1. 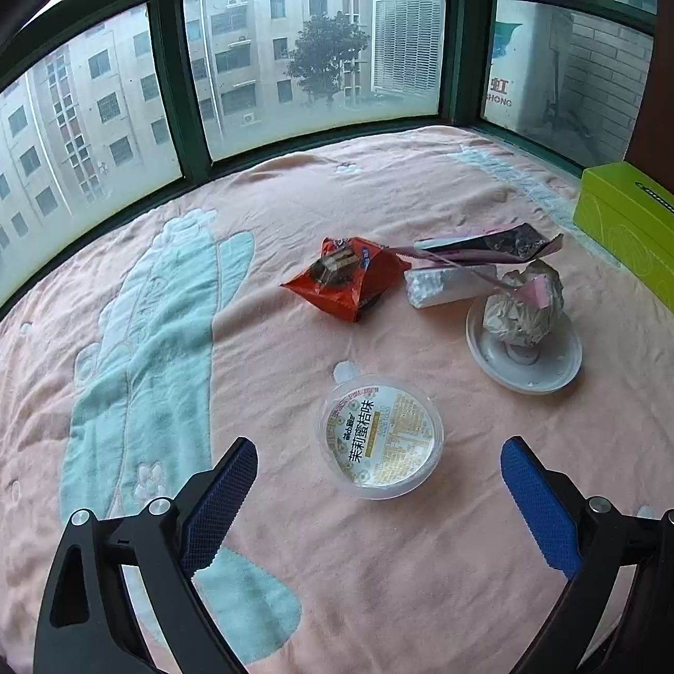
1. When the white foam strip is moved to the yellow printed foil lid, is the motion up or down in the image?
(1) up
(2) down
2
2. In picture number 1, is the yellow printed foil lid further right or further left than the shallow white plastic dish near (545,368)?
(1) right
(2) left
2
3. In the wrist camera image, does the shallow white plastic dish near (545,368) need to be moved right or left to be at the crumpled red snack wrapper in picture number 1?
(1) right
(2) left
2
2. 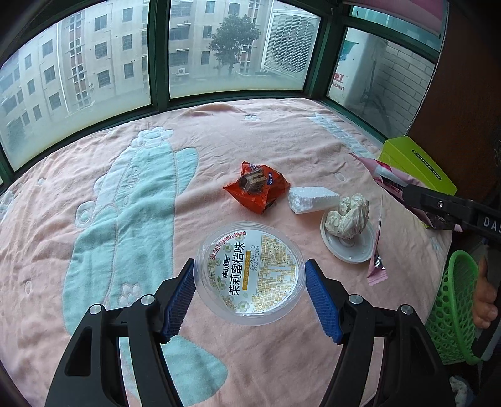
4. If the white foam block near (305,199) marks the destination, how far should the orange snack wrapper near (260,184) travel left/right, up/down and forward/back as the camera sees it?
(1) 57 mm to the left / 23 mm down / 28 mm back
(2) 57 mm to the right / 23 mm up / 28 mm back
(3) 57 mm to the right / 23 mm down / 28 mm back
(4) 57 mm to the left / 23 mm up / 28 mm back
3
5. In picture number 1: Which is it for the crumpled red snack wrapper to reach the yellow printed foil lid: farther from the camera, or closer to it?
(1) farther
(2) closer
2
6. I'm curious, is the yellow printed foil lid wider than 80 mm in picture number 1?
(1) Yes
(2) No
2
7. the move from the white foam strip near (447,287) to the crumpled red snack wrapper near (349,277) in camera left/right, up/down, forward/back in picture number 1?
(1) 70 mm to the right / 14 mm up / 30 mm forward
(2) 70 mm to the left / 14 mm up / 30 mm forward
2
